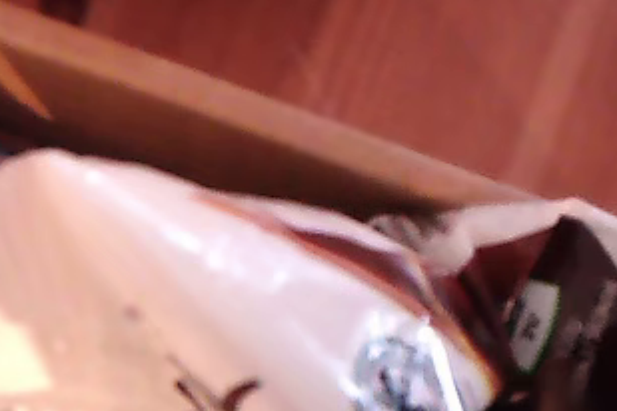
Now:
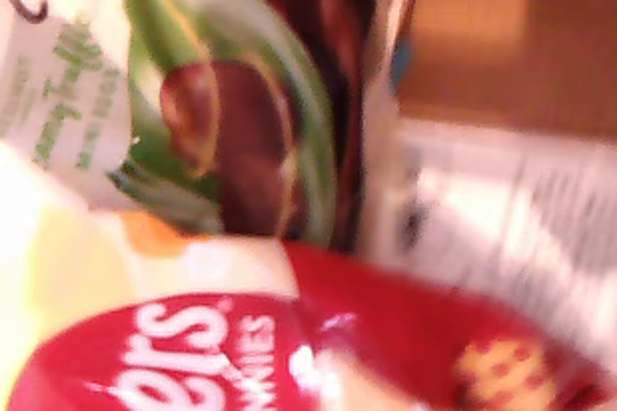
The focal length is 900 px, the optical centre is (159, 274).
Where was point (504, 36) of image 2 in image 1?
hidden
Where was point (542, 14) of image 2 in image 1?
hidden
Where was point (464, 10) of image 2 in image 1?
hidden
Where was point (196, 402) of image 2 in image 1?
out of view
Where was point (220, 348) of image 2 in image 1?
out of view
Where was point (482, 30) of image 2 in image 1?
hidden
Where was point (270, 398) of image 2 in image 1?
out of view
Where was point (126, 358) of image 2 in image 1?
out of view
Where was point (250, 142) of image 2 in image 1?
out of view
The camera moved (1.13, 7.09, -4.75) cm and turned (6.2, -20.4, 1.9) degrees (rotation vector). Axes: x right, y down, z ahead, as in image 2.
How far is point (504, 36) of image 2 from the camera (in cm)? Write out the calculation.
Match in image 1: hidden, so can't triangulate
Estimated depth ≈ 21.4 cm
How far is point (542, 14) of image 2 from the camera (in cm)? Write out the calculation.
Match in image 1: hidden, so can't triangulate
Estimated depth ≈ 21.2 cm
